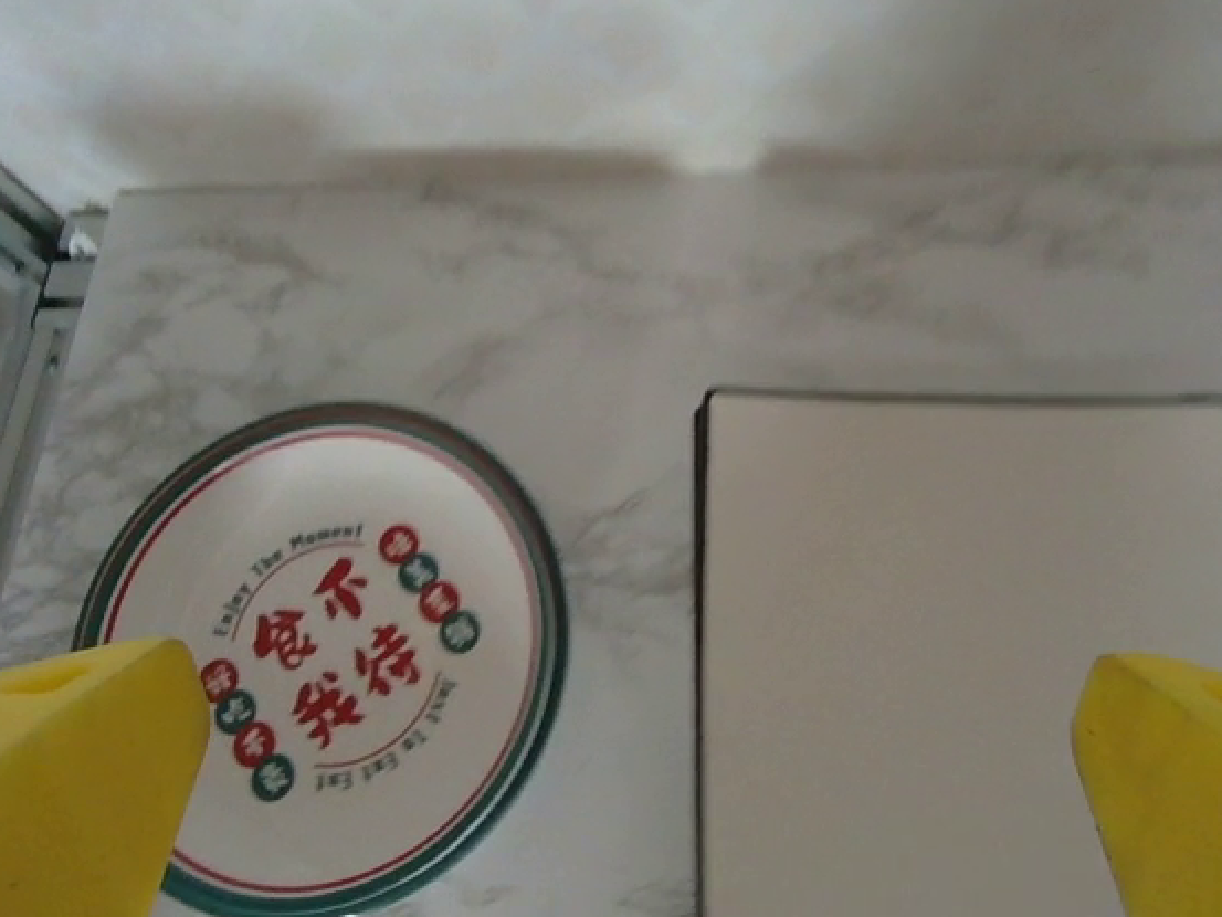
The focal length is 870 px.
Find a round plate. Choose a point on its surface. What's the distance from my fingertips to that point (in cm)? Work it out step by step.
Where the fingertips would meet: at (640, 694), depth ≈ 9.5 cm
Round plate: at (352, 571), depth ≈ 34.5 cm
Ahead = object depth − fingertip depth = 34.5 − 9.5 = 25.0 cm
Right of the fingertips ≈ -11.2 cm
Down from the fingertips ≈ 2.9 cm
Distance = √(ahead² + right² + down²) = √(25.0² + (-11.2)² + 2.9²) = 27.5 cm
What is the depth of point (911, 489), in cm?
36.0
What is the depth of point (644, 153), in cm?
43.0
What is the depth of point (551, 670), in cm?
32.2
